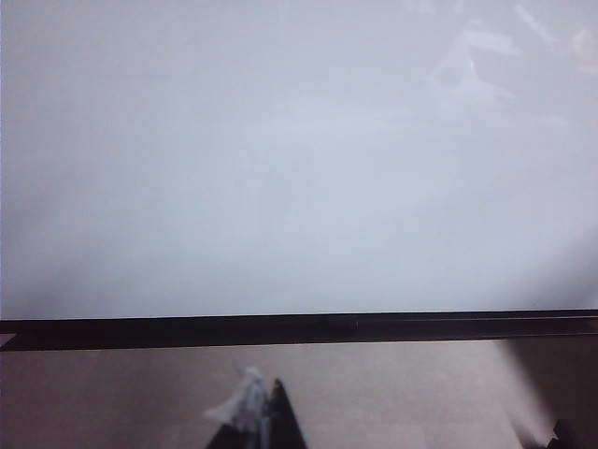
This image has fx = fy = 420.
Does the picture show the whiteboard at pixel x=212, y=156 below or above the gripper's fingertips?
above
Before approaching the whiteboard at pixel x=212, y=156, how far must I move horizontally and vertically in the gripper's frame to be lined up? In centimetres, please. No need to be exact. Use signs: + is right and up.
(-8, -5)
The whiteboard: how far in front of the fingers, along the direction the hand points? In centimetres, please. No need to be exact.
30
